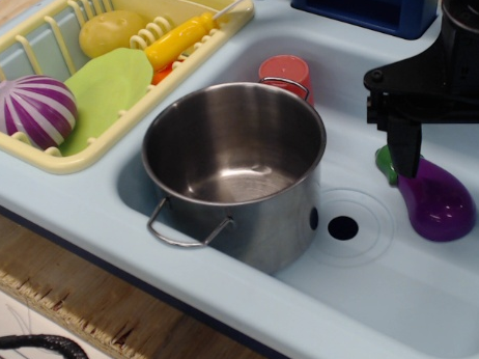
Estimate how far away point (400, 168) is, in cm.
32.7
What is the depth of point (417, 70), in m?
0.294
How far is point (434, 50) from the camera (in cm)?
30.1
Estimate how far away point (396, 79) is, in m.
0.292
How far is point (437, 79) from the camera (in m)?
0.289
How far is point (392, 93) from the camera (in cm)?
30.1
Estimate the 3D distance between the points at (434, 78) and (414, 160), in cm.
4.8
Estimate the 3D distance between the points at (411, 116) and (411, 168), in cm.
3.9
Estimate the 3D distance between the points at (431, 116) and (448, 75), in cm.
3.1
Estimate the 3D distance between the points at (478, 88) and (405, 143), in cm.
4.6
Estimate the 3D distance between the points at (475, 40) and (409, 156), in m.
0.078
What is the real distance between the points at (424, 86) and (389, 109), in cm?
2.4
